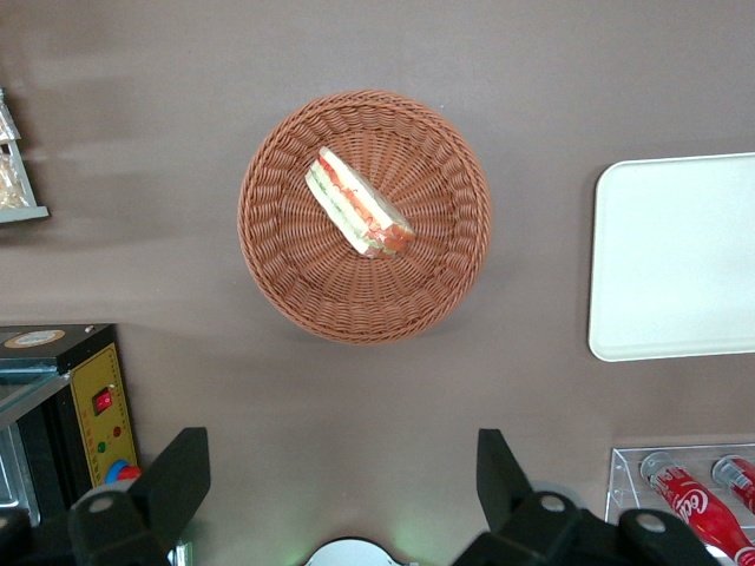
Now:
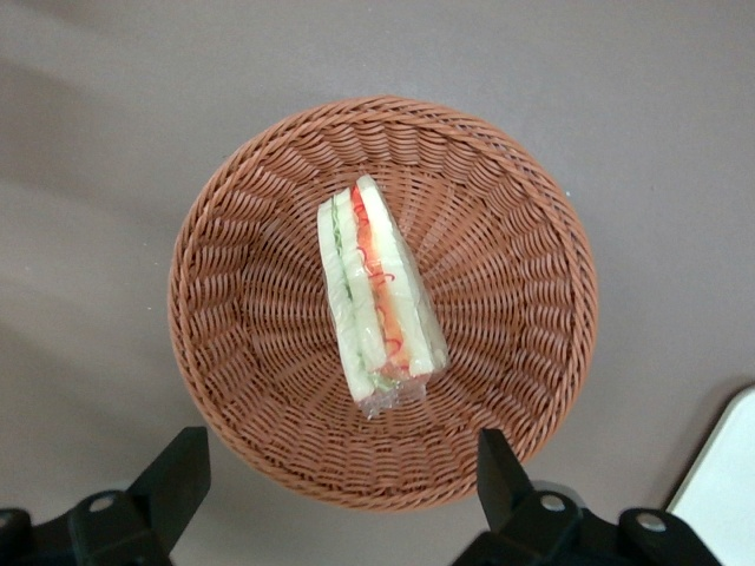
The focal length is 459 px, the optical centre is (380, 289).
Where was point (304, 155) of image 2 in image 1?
[285, 151]
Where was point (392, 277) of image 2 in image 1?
[356, 190]
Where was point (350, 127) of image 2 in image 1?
[302, 125]
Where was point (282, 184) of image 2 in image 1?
[280, 173]
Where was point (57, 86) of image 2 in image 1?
[133, 177]
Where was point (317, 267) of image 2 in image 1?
[319, 211]
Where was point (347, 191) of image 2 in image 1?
[316, 161]
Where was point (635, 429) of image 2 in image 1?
[549, 229]
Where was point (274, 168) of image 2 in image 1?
[272, 165]
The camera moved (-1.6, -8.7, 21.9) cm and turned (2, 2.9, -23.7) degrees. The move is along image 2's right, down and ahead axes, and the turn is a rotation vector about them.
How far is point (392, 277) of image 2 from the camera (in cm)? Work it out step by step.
Same point in image 1: (356, 190)
Lens distortion: small
Corrected for the turn = (356, 190) rotated by (-2, -2.9, 23.7) degrees = (372, 200)
Disparity in y = 200 − 277 = -77 px
Pixels from centre = 200 − 289 = -89 px
Depth = (focal length × move down − pixels from centre × move ahead) ÷ disparity = (459 × (-8.7) − (-89) × 21.9) ÷ (-77) = (-3993.3 − (-1949.1)) ÷ (-77) = -2044.2 ÷ (-77) = 26.5 cm
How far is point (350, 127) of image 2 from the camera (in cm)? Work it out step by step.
Same point in image 1: (302, 125)
Lens distortion: small
Corrected for the turn = (302, 125) rotated by (-2, -2.9, 23.7) degrees = (349, 120)
Disparity in y = 120 − 127 = -7 px, too small to triangulate
Depth ≈ 29.2 cm
